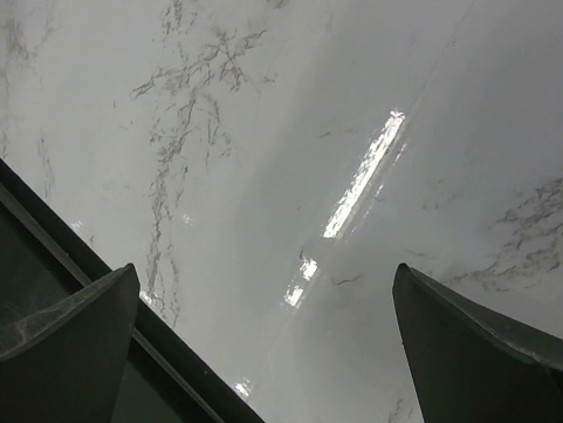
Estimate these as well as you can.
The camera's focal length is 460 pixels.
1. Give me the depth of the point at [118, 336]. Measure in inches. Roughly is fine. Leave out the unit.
5
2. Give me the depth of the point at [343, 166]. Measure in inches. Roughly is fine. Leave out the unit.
7
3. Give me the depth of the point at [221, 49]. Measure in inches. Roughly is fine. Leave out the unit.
9
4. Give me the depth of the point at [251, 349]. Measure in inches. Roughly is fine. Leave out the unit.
8
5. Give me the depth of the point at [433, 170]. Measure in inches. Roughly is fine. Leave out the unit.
7
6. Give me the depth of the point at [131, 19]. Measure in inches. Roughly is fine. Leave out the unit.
10
